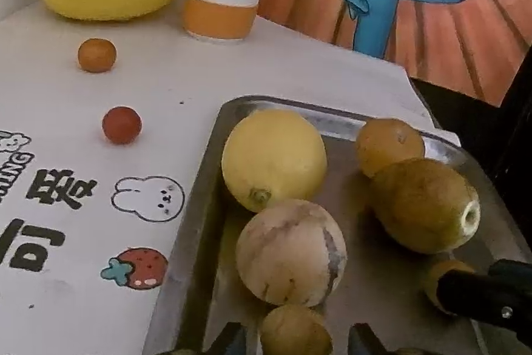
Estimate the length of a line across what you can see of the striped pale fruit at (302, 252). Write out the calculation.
Actual size: about 4.6 cm
Edges: (236, 250), (346, 254)
Size in the image = sqrt((346 - 236)^2 + (254 - 250)^2) = 110 px
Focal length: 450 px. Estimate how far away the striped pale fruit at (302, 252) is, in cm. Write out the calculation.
Distance = focal length * actual size / size in the image = 450 * 4.6 / 110 = 18.8 cm
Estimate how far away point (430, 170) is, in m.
0.226
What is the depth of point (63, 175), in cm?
22.5
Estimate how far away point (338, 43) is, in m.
0.800
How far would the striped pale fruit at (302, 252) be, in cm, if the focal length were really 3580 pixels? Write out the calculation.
Distance = focal length * actual size / size in the image = 3580 * 4.6 / 110 = 149.7 cm
